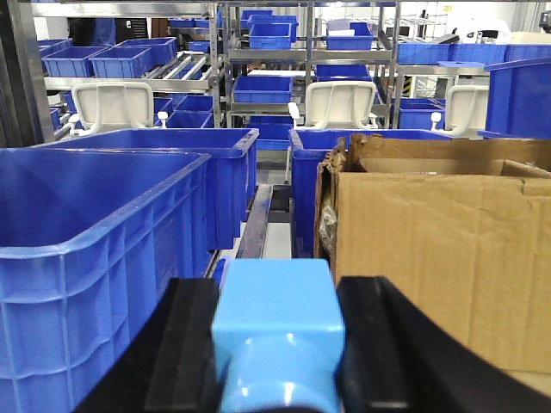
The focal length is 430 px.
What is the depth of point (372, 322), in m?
0.09
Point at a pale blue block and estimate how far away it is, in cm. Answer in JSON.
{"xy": [275, 297], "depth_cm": 10.0}
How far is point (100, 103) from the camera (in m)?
2.09
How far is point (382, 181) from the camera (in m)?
0.33
